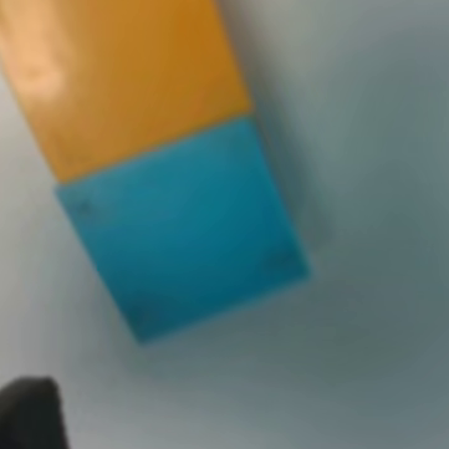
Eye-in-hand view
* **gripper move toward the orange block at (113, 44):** left: 0.044 metres, up: 0.047 metres, forward: 0.050 metres
